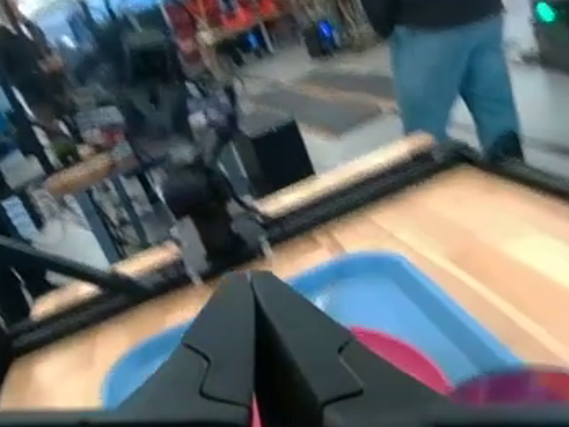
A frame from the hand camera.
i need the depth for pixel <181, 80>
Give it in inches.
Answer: 24.2
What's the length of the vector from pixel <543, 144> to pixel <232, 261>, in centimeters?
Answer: 229.9
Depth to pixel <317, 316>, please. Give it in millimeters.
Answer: 82
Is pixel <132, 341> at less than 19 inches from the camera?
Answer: No.
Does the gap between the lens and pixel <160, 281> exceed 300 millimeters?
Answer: Yes.
